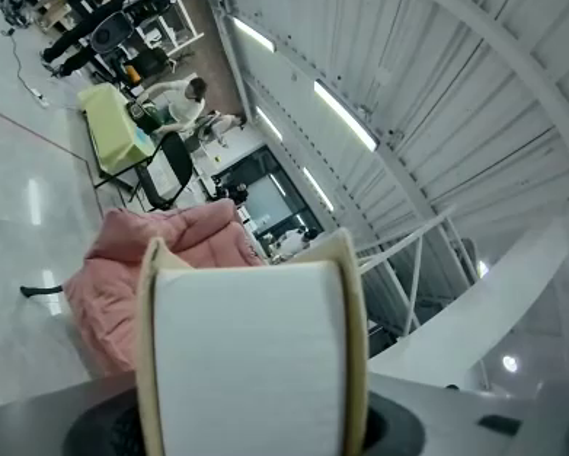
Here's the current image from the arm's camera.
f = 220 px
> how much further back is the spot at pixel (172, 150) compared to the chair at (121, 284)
2.8 feet.
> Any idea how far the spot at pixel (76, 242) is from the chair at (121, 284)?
2.5 feet.
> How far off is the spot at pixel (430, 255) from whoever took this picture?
5.0 feet.
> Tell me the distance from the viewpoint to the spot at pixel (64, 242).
2.7 feet.
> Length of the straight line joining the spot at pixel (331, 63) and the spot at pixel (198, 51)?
10.6 feet.
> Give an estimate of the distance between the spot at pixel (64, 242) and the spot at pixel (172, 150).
3.1 feet.
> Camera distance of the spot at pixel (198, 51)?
13.4 feet.
